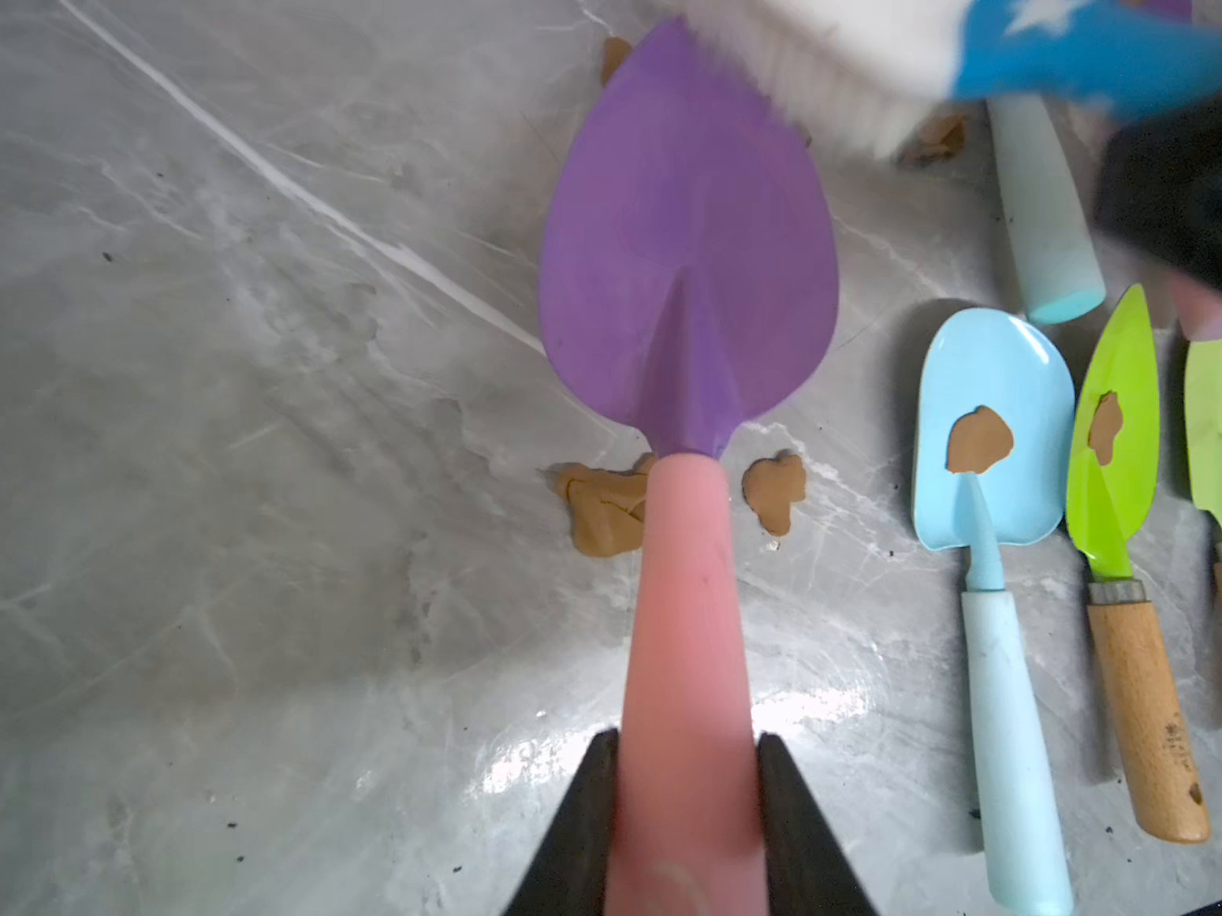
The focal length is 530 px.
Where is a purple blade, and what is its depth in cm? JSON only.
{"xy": [689, 267], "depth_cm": 12.6}
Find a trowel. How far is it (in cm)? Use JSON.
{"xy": [1115, 441], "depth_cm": 23.0}
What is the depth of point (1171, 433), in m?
0.244
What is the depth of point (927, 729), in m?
0.206
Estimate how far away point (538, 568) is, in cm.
17.2
